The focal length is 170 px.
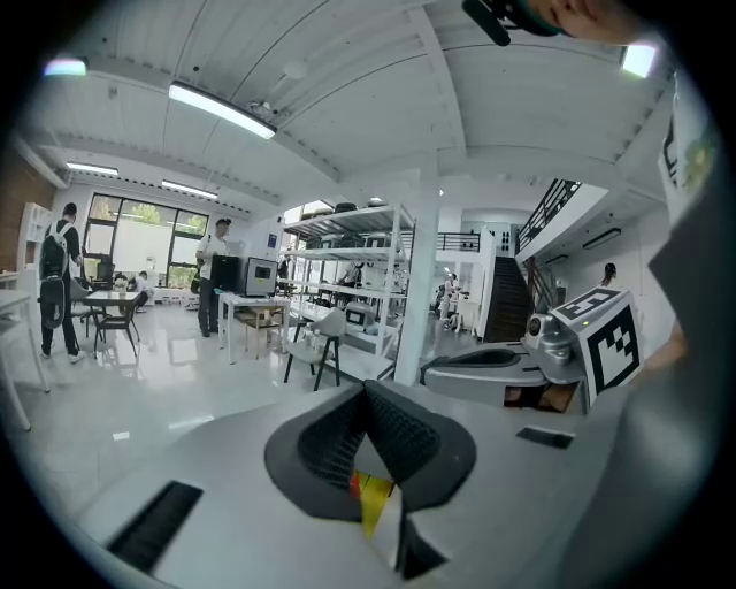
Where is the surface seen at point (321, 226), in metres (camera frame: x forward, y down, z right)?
(2.444, -1.003, -0.702)

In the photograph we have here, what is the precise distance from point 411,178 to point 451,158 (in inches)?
25.46

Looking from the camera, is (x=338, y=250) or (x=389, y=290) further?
(x=338, y=250)

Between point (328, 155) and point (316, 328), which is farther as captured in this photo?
point (328, 155)

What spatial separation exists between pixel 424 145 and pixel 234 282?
3.06m

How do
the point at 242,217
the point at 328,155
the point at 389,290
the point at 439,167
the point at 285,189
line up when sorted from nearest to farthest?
the point at 389,290 < the point at 439,167 < the point at 328,155 < the point at 285,189 < the point at 242,217

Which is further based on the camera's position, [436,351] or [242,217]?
[242,217]

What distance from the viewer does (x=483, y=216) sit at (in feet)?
24.54

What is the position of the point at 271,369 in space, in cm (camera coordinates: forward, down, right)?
(182.4, 91.9, -115.5)

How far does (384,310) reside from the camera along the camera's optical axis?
5.216 feet

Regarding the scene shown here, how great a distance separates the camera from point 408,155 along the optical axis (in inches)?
78.33

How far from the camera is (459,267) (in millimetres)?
6927

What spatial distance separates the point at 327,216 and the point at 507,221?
30.579 feet

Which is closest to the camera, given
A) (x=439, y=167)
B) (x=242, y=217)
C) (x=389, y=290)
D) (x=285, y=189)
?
(x=389, y=290)

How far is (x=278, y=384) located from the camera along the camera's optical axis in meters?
1.58

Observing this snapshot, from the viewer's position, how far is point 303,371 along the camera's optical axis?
6.379 feet

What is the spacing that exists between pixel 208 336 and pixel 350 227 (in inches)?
112.99

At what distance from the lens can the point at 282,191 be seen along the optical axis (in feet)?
11.27

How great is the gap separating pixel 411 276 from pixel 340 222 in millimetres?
1173

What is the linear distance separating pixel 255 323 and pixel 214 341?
36.89 inches

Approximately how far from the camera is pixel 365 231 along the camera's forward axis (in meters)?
2.50

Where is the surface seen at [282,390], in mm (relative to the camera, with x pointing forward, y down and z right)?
(1506, 980, -866)

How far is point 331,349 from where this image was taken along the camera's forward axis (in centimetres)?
168.0
